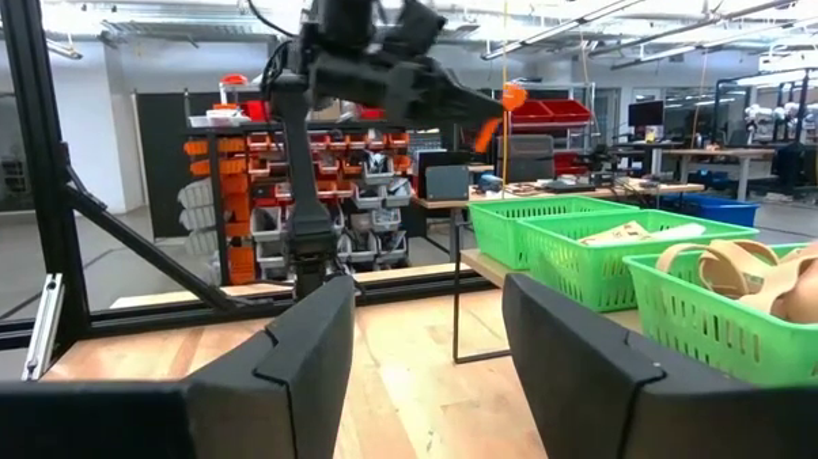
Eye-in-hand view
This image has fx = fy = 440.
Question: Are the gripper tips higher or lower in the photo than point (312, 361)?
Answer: Higher.

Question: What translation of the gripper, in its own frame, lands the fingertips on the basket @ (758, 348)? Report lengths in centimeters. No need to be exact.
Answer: 16 cm to the right, 7 cm down, 7 cm forward.

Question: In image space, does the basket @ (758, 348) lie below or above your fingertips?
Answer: Below.

